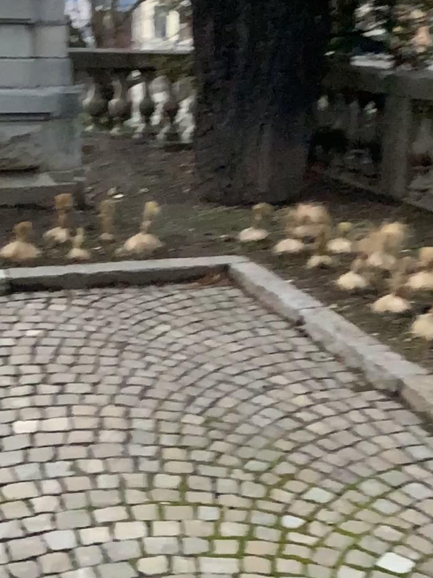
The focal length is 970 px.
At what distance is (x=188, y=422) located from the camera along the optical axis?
3565mm

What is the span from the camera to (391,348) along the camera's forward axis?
420 cm

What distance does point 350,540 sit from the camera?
2.84 m

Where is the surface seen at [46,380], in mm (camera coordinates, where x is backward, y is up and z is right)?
(-3867, -361, -673)

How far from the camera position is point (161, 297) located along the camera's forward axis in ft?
16.2

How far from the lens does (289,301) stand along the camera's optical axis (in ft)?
15.6

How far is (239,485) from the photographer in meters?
3.12

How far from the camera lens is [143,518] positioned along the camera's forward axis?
9.51 feet

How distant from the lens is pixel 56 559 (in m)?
2.66

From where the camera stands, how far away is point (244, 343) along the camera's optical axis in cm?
436
